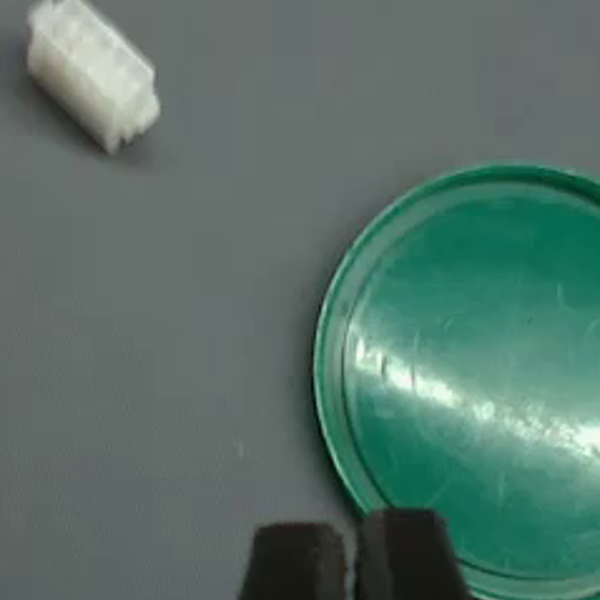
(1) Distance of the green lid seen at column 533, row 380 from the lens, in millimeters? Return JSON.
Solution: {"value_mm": 296}
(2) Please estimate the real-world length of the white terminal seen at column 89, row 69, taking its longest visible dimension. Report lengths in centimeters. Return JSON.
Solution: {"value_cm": 3.1}
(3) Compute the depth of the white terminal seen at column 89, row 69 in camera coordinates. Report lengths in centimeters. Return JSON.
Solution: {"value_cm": 28.2}
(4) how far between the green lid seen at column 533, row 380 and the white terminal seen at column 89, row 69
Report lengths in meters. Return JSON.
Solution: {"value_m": 0.104}
